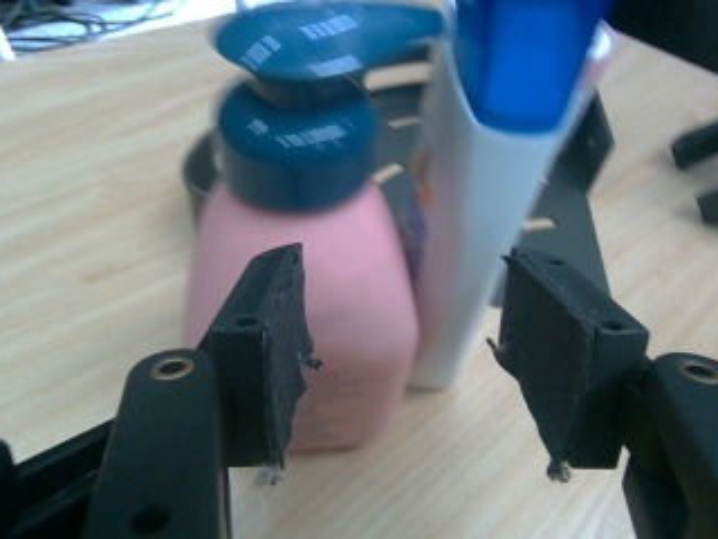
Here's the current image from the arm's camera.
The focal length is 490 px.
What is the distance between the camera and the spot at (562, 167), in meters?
0.322 m
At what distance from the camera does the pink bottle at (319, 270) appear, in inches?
4.4 in
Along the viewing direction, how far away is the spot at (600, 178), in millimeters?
320 mm
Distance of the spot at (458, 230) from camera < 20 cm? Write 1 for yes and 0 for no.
1
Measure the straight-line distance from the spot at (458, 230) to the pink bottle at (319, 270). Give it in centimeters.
4.2 cm
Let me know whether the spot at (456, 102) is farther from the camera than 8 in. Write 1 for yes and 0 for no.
0
